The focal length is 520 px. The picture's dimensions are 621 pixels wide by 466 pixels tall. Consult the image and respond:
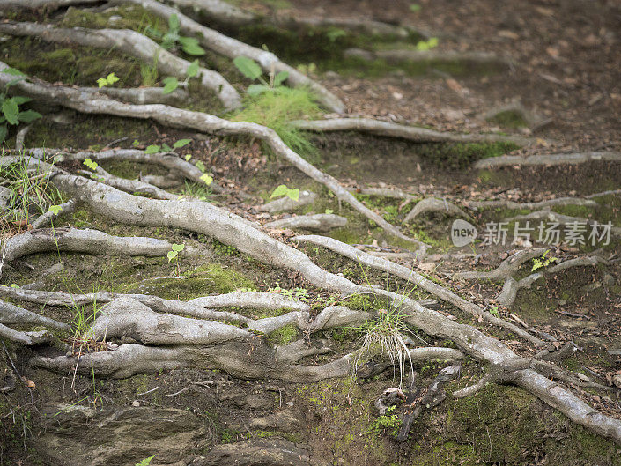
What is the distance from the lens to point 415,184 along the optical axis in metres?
6.28

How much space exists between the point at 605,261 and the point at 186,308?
167 inches

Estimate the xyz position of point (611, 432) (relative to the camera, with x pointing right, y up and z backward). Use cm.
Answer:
(205, -136, -364)

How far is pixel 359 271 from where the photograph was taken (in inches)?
185

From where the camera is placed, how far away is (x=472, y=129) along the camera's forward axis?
22.9ft

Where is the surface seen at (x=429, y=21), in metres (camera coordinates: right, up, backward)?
(2.12, 3.78, -9.46)

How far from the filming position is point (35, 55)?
604cm

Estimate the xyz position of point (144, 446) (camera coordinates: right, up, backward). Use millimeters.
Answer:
(-1129, -1453, -3545)

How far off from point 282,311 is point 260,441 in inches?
38.7

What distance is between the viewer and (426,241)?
5529 mm

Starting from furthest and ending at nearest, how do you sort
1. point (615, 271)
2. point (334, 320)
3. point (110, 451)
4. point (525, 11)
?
point (525, 11)
point (615, 271)
point (334, 320)
point (110, 451)

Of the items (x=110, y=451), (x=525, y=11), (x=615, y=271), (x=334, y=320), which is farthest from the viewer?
(x=525, y=11)

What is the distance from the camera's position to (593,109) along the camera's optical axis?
7745 mm

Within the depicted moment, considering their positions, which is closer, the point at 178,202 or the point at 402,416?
the point at 402,416

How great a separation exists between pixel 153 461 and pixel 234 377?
788 mm

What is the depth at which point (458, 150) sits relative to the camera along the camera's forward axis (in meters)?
6.64

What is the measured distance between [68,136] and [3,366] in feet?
10.1

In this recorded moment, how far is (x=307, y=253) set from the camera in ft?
15.6

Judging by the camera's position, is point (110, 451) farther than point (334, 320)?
No

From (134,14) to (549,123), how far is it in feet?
18.8

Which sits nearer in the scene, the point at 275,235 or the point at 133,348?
the point at 133,348

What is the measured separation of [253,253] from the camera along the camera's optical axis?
4.65 meters

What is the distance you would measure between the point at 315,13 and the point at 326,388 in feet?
22.4
